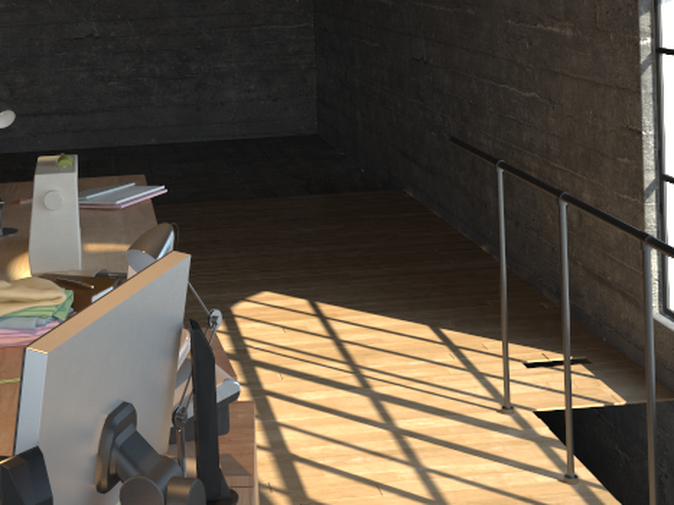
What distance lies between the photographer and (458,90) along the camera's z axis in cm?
674

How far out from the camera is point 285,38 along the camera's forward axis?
10.8 metres

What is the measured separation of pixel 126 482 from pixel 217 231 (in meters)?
5.42

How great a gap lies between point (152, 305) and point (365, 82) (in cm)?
725

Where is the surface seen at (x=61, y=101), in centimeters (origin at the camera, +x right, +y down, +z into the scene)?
(-230, -124, 1052)

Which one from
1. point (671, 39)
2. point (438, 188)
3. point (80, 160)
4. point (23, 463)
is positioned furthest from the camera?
point (671, 39)

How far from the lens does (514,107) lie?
5.89 m

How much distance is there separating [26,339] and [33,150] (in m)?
8.09

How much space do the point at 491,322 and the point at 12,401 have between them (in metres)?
3.21

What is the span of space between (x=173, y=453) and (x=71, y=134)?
28.6ft

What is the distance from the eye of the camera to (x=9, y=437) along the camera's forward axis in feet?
7.47

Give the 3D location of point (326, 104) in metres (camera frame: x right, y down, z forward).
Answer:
(-0.07, -1.20, 10.46)

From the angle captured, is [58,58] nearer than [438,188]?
No

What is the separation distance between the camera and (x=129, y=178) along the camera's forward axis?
15.4 feet

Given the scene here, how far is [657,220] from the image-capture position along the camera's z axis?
184 inches

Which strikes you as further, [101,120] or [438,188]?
[101,120]

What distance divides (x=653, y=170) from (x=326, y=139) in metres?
6.11

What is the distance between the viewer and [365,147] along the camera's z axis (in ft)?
29.9

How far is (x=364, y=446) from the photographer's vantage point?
4.18 metres

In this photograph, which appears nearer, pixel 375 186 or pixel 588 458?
pixel 588 458

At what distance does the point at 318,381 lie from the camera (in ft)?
15.6

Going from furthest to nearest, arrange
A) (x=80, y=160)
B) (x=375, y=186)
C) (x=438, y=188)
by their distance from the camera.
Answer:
(x=80, y=160) → (x=375, y=186) → (x=438, y=188)

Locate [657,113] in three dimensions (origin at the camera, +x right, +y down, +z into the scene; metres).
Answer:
(1.12, -0.49, 4.59)
